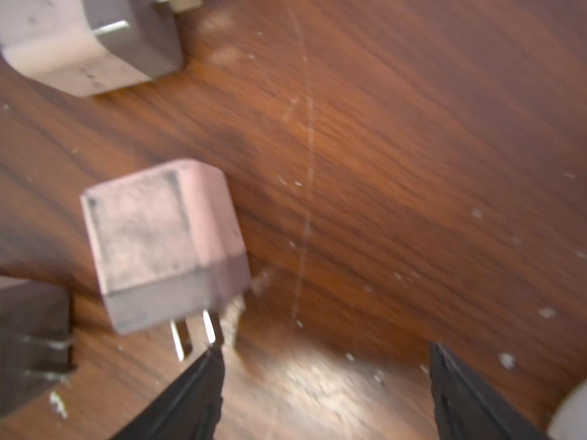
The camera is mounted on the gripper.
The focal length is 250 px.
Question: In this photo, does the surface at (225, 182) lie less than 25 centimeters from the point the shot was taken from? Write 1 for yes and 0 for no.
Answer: 1

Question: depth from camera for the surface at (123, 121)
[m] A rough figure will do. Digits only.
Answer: 0.11

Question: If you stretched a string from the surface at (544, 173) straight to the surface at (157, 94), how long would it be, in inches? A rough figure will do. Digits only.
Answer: 6

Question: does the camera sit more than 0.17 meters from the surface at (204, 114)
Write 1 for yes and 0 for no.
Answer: 0

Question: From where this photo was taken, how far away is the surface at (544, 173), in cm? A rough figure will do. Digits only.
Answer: 9

